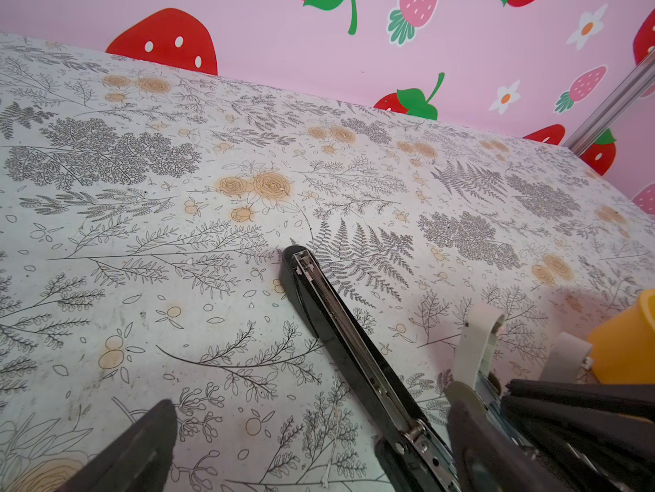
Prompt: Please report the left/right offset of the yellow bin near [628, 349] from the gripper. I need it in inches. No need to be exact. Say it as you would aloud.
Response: ten inches right

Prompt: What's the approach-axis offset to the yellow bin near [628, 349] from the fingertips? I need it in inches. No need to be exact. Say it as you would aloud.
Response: four inches

